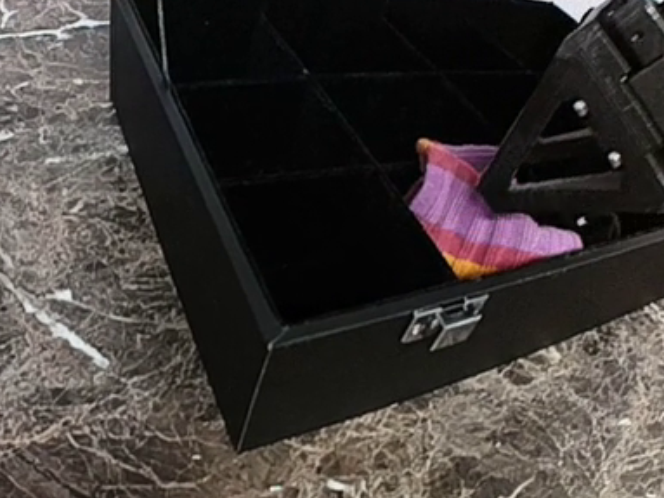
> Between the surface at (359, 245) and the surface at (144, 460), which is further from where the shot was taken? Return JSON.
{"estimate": "surface at (359, 245)"}
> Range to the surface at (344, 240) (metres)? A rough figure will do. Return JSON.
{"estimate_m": 0.28}
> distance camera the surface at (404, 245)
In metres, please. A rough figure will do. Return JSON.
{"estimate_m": 0.25}
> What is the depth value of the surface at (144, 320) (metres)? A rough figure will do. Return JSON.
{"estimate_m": 0.24}
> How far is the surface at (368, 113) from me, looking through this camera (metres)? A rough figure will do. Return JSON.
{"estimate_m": 0.32}
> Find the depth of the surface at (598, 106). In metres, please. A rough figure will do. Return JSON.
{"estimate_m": 0.18}
